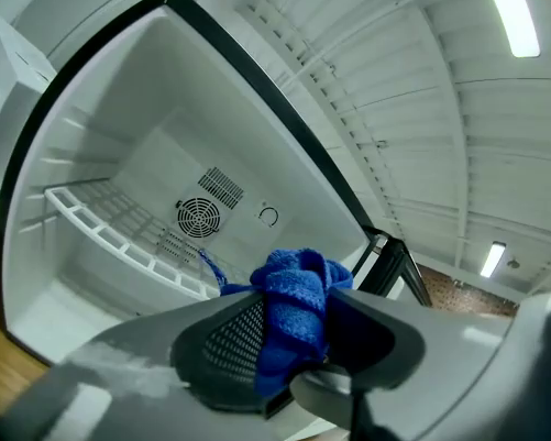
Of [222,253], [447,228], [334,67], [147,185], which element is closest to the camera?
[147,185]

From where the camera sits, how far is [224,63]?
0.100 m

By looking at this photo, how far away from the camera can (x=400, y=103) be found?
1.186 metres

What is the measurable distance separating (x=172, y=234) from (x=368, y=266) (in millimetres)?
364

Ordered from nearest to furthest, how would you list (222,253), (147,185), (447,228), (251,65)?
(251,65) < (147,185) < (222,253) < (447,228)

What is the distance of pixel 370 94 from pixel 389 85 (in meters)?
0.271

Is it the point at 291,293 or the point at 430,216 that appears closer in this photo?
the point at 291,293

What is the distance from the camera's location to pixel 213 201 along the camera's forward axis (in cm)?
32.7

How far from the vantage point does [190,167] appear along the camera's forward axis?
293mm

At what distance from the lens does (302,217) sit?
371 mm

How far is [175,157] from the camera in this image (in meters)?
0.276

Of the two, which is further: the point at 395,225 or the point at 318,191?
the point at 395,225

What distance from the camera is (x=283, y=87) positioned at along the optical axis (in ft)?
7.112

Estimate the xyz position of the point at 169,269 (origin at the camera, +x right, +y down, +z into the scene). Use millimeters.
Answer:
(-130, 62, 187)

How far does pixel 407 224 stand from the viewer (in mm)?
2873

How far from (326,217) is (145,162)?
33.4 cm

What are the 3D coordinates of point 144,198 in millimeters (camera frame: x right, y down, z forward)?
(-248, -37, 273)

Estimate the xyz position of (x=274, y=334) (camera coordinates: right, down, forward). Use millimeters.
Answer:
(-2, 60, 79)

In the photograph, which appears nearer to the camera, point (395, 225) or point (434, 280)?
point (434, 280)

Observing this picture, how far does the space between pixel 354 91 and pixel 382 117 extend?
44.8 centimetres

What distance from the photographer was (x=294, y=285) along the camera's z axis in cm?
8.6

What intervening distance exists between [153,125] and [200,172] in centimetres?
12.2

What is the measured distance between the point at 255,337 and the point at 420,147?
235.1cm
